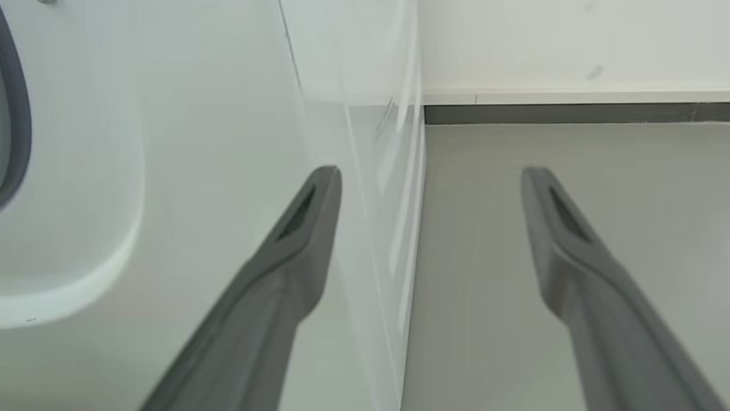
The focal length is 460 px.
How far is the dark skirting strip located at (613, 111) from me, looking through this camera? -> 772 mm
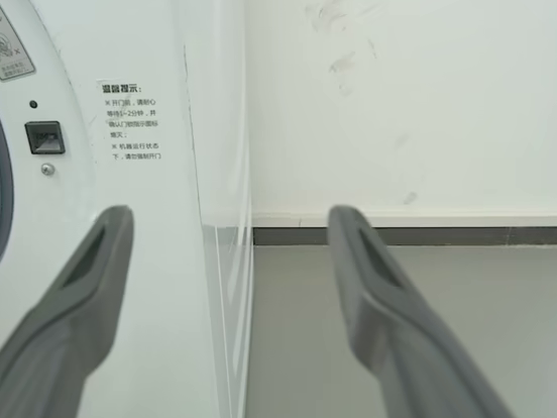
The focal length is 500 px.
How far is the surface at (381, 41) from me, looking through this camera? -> 838 mm
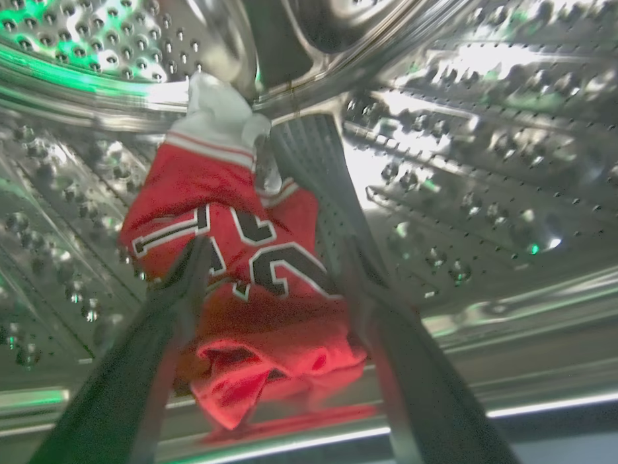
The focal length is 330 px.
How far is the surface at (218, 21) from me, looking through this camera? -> 268 mm
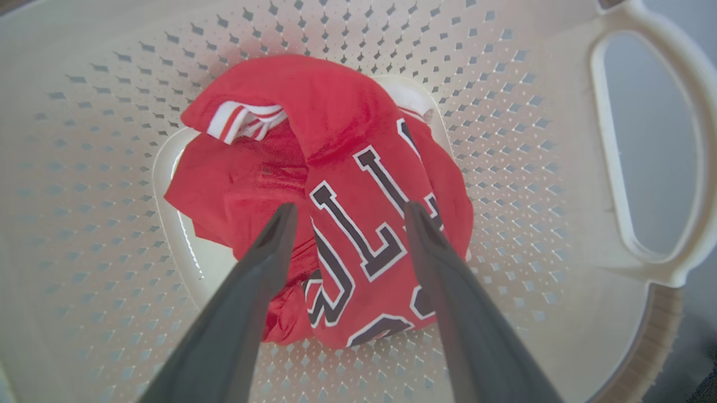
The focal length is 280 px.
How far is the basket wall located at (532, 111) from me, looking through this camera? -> 153 mm
